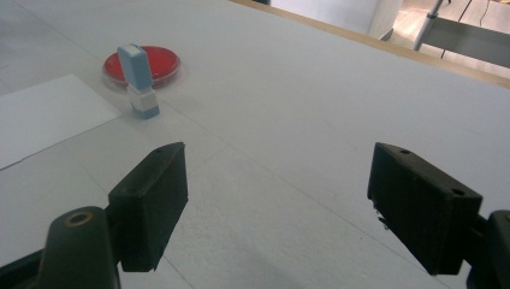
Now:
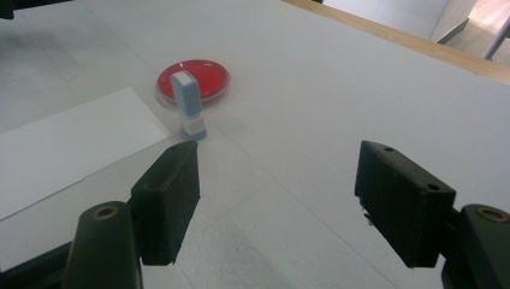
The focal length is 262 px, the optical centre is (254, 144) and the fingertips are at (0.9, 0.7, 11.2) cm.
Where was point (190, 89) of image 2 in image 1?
[139, 61]
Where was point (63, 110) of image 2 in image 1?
out of view
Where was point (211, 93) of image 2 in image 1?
[161, 74]
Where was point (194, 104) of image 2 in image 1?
[144, 77]
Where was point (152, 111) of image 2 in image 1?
[98, 94]
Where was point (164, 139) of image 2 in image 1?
[114, 118]
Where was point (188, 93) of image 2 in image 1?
[138, 64]
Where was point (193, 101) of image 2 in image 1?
[143, 74]
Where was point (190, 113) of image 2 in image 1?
[141, 87]
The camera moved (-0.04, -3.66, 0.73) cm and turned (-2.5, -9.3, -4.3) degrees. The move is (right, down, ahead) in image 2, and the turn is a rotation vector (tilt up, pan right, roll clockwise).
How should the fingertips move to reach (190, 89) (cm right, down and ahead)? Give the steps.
Match in image 1: (139, 61)
Lens distortion: small
With the camera's turn undone = (139, 61) rotated by (2.5, 9.3, 4.3) degrees = (192, 46)
Shift in y = 46 - 89 = -43 px
Pixels from centre = 46 - 144 = -98 px
Depth = (focal length · move down - pixels from centre · move ahead) / shift = (262 · (-3.66) - (-98) · 0.73) / (-43) = (-958.92 - (-71.54)) / (-43) = -887.38 / (-43) = 20.6 cm
Right of the camera = (x - centre x) · depth / focal length = (190 - 254) · 20.6 / 262 = -5.0 cm
Down from the camera = (y - centre y) · depth / focal length = (89 - 144) · 20.6 / 262 = -4.3 cm
From the fingertips = (right, down, depth) - fingertips = (-5.0, -4.3, 20.6) - (0.9, 0.7, 11.2) = (-5.9, -5.0, 9.4) cm
Between the fingers? no
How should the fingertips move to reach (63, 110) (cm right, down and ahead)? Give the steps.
Match in image 1: out of view, so can't triangulate
Estimated depth ≈ 27.0 cm
Right of the camera ≈ -19.9 cm
Down from the camera ≈ -3.5 cm
From the fingertips = (right, down, depth) - fingertips = (-19.9, -3.5, 27.0) - (0.9, 0.7, 11.2) = (-20.8, -4.2, 15.8) cm
Between the fingers? no
